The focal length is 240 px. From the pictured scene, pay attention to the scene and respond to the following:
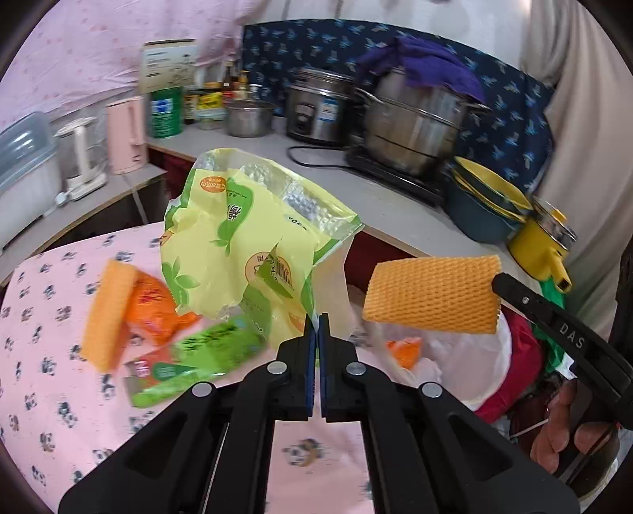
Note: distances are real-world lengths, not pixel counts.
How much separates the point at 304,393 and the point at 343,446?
0.187m

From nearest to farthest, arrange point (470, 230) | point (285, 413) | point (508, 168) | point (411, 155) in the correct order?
point (285, 413)
point (470, 230)
point (411, 155)
point (508, 168)

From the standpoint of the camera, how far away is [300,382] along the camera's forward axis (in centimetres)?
7.4

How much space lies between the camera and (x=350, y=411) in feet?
0.212

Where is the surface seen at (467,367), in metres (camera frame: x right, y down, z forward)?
(0.274, 0.202, 0.349)

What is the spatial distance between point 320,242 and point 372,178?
54.5 centimetres

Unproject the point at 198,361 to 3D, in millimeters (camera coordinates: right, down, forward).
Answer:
(-122, 108, 212)

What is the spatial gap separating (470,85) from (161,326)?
0.699 metres

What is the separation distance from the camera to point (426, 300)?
8.17 inches

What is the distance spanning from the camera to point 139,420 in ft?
0.512

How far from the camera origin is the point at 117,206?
0.492 m

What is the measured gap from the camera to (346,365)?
0.082 m

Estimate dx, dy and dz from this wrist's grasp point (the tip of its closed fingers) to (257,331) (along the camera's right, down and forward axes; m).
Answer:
(-0.064, 0.046, 0.118)

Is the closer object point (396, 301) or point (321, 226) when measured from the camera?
point (321, 226)

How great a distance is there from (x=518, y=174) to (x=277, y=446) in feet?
3.045

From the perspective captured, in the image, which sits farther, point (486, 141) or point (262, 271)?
point (486, 141)

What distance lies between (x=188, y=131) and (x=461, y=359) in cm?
107.7

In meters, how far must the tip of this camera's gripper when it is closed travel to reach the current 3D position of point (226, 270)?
0.060

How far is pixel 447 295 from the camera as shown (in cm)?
19.6

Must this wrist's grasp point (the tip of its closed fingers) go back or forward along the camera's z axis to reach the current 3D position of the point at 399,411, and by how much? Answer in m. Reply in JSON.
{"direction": "back", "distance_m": 0.075}

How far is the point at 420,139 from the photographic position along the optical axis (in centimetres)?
49.9

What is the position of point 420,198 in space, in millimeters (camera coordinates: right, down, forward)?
(262, -147, 569)

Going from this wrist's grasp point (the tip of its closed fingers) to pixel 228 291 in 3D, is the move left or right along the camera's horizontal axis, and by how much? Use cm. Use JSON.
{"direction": "left", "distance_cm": 5.3}

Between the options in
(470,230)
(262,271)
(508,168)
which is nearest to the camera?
(262,271)

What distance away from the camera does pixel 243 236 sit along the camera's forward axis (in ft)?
0.418

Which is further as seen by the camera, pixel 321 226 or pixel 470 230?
pixel 470 230

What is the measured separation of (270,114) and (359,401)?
854 millimetres
